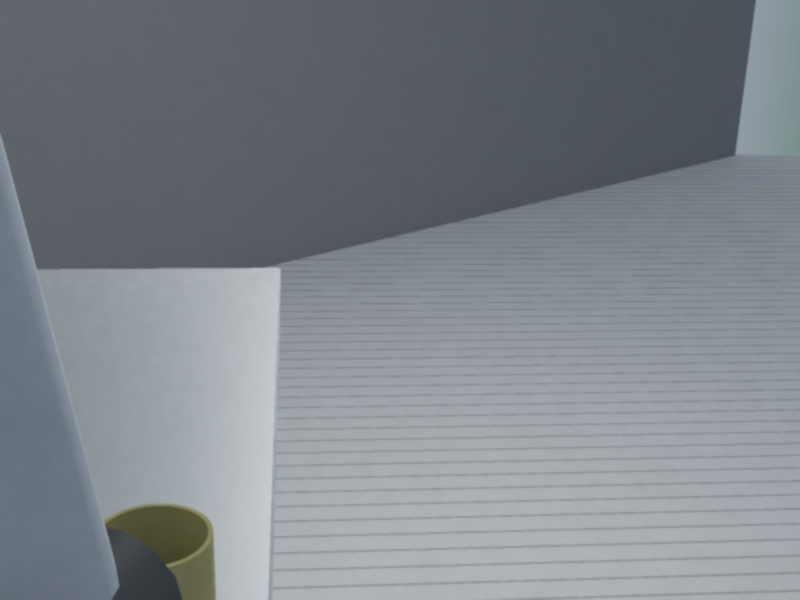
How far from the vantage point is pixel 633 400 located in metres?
2.92

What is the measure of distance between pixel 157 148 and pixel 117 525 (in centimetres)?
276.2

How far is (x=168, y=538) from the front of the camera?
0.75 m

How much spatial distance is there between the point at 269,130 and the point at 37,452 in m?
3.22

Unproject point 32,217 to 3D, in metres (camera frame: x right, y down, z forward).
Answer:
(-1.008, -0.226, 3.194)

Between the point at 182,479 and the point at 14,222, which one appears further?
the point at 182,479

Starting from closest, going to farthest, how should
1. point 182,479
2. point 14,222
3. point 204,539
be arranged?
point 14,222 → point 204,539 → point 182,479

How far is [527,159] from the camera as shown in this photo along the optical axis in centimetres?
440.9

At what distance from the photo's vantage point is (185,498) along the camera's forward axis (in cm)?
91.1

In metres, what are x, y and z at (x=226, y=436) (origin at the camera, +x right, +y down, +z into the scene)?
(-0.150, 0.118, 1.007)

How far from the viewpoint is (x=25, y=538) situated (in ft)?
1.53

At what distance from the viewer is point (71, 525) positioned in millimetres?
476

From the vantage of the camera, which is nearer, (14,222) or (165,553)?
(14,222)

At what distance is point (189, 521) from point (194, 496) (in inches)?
7.00

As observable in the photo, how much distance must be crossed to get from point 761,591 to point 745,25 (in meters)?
3.45

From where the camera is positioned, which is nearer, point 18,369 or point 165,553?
point 18,369

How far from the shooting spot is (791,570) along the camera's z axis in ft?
7.38

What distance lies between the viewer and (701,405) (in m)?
2.91

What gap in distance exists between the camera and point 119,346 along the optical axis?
3.865 feet

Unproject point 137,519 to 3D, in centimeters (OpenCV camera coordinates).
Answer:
(-16.7, 13.9, 74.0)

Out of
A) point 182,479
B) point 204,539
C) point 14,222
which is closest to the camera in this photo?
point 14,222

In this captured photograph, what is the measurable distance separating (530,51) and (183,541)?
3.71 m

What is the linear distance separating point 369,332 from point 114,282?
195.6cm
